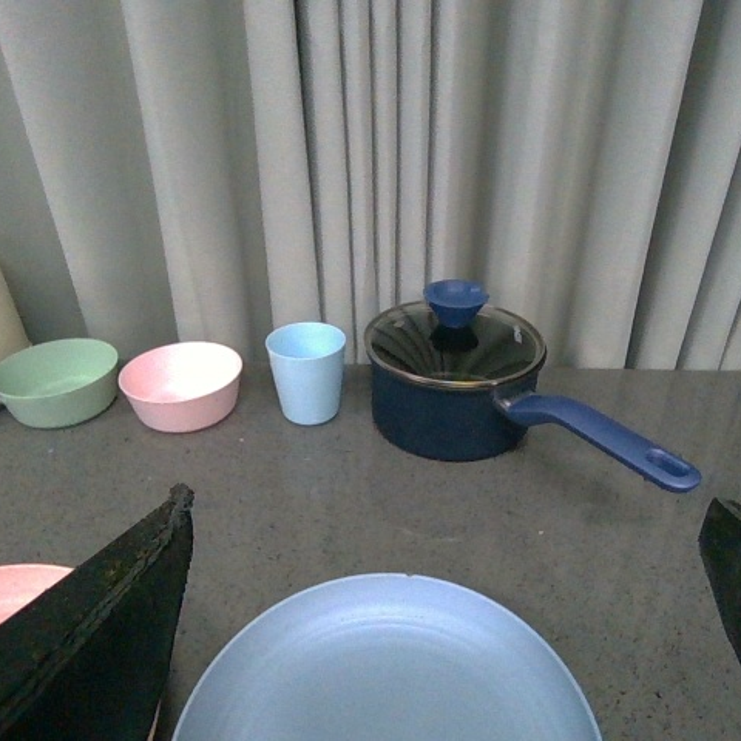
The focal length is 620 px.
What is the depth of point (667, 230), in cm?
64.3
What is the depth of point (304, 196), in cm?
61.0
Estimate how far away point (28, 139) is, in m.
0.60
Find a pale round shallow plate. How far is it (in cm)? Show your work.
Position in the image: (375, 656)
Opposite edges: (216, 657), (558, 657)
Span in pixels = 558 − 216 = 342 px
Actual span ≈ 19.7 cm
Distance = focal length × actual span / span in pixels = 620 × 19.7 / 342 = 35.7 cm
